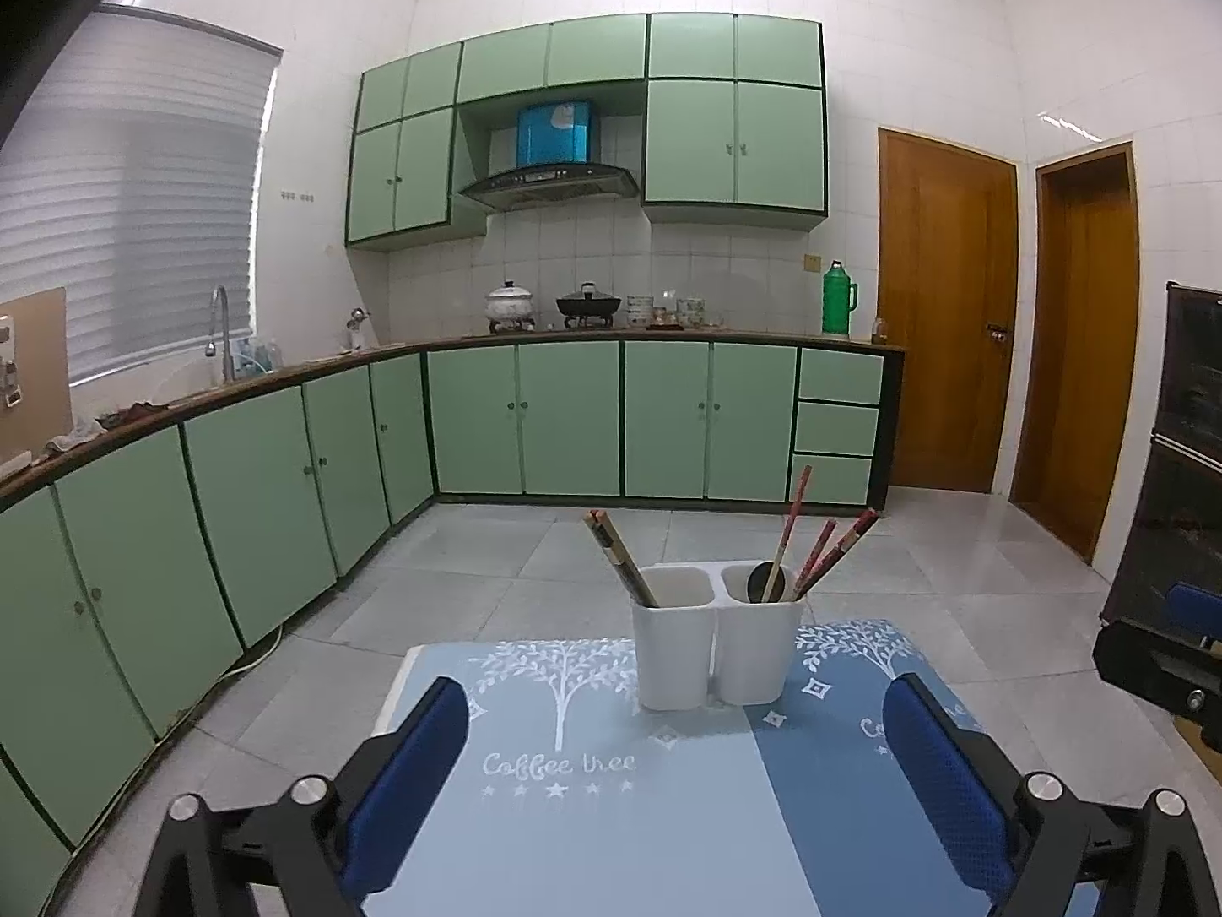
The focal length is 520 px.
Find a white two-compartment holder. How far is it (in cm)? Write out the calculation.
Location: (705, 636)
Edges: (635, 638), (796, 631)
Size in the image = √((796 − 635)² + (638 − 631)²) = 161 px
Real size ≈ 14.0 cm
Distance = focal length × real size / size in the image = 520 × 14.0 / 161 = 45.2 cm
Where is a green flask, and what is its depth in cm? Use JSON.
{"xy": [836, 289], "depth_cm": 194.6}
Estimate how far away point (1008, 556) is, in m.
1.949
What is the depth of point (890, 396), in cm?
204.7
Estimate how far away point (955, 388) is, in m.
2.526
